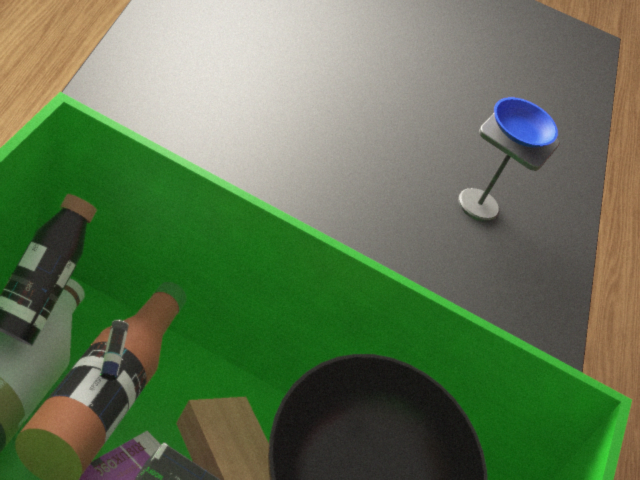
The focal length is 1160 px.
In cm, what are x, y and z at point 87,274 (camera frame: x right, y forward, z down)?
(-24.3, 121.0, 3.6)

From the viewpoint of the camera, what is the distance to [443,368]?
1.102m

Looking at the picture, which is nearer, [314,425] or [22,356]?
[314,425]

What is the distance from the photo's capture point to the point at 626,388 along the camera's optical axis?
8.846 feet

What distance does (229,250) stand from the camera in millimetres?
1112

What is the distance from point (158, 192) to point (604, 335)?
75.28 inches

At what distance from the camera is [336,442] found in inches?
38.15

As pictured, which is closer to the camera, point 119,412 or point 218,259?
point 119,412

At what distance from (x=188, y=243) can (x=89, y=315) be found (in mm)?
148

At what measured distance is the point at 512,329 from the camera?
1.385 meters

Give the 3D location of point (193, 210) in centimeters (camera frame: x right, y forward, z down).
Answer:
(-12.0, 109.8, -2.8)

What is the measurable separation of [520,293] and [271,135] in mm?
373

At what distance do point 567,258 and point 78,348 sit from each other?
2.194 ft

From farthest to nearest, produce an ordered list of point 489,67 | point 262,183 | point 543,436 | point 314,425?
1. point 489,67
2. point 262,183
3. point 543,436
4. point 314,425

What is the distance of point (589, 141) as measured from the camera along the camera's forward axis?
67.17 inches

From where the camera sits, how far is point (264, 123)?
1495mm

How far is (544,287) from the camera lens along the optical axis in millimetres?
1455
